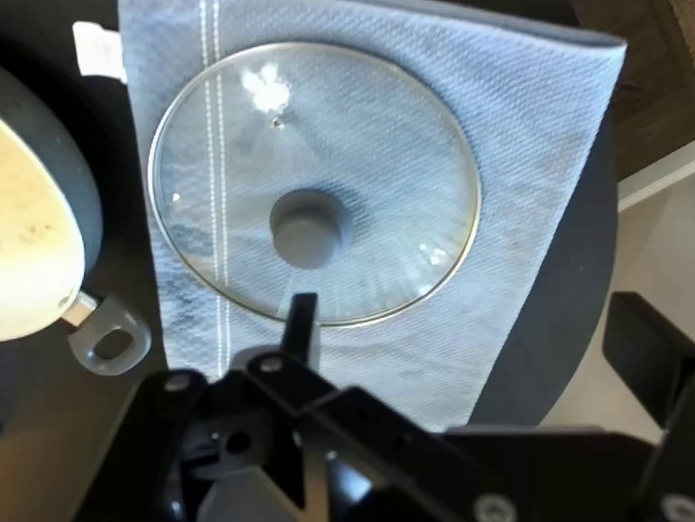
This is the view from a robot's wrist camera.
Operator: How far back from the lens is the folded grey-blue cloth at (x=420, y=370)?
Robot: 55.4 centimetres.
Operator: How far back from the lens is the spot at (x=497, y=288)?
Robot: 48.2 centimetres.
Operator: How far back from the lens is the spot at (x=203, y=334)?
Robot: 53.8 centimetres.
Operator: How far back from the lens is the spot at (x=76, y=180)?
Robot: 39.1 centimetres.
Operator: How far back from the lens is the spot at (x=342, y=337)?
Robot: 52.9 centimetres.
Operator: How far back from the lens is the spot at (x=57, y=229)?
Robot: 47.4 centimetres.
